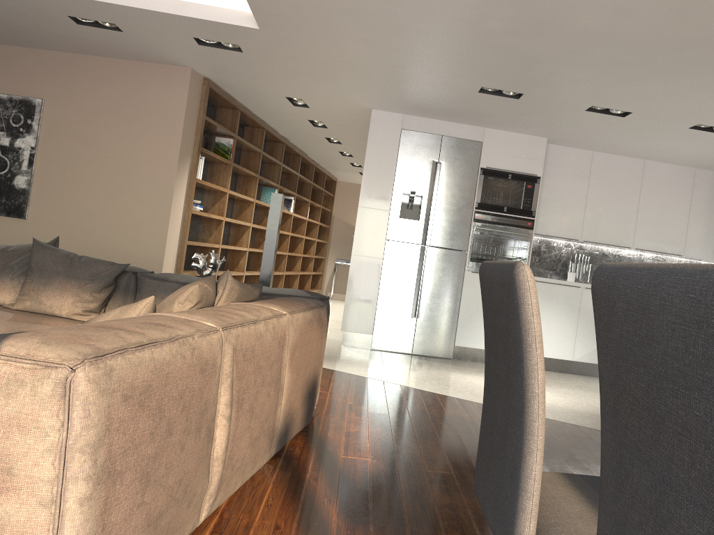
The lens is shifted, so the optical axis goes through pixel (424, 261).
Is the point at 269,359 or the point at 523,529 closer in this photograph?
the point at 523,529

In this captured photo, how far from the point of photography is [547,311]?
6.61 meters

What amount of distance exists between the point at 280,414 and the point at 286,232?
7.25 meters

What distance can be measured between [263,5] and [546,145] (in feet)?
11.5

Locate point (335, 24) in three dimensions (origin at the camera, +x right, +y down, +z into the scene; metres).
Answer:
(-0.61, -1.63, 4.21)

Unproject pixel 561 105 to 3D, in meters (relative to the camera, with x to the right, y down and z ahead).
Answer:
(1.20, -1.36, 5.36)

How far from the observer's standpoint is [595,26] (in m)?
3.66

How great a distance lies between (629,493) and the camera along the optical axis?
632mm

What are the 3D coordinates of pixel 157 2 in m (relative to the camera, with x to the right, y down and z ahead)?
(-1.93, -1.88, 4.44)

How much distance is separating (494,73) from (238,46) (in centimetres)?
212

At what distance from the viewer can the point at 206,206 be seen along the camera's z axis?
704 cm

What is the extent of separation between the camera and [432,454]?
310 cm

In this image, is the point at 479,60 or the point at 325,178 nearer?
the point at 479,60

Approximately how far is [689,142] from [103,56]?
5.70 metres

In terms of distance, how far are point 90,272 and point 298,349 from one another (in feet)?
4.44

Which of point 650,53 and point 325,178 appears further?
point 325,178

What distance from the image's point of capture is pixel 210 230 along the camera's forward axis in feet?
23.1

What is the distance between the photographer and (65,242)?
5856 mm

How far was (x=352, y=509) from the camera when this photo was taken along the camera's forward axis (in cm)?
228

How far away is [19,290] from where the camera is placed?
10.5 feet

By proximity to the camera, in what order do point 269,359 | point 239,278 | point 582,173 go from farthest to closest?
point 239,278, point 582,173, point 269,359

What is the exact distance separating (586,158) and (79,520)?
6.43 m

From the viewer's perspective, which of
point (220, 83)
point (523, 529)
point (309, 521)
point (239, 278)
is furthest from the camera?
point (239, 278)
